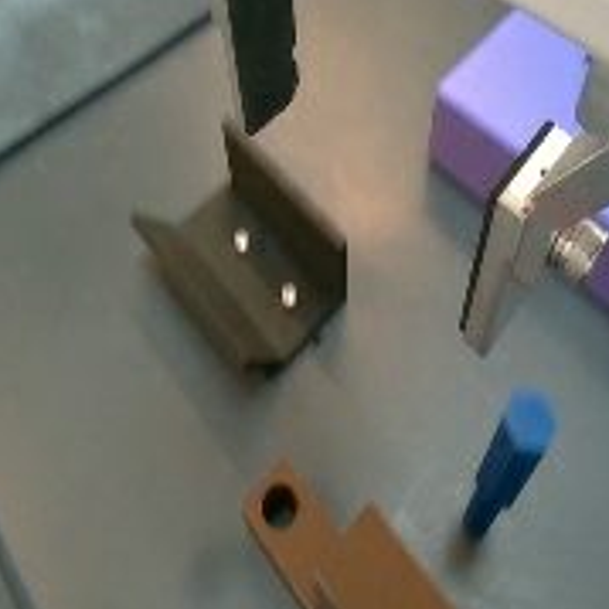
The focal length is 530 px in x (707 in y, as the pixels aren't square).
Question: What's the distance from my viewpoint to pixel x=256, y=396? Use inches. Leave out the unit.
Answer: 13.4

Question: What's the range from the camera to pixel x=372, y=539? Use inches. Leave out the unit.
Answer: 7.8

Question: So which is further, pixel x=607, y=386 or pixel x=522, y=188?
Answer: pixel x=607, y=386

Question: camera distance: pixel x=141, y=307 less than pixel x=8, y=178? (Y/N)
Answer: Y

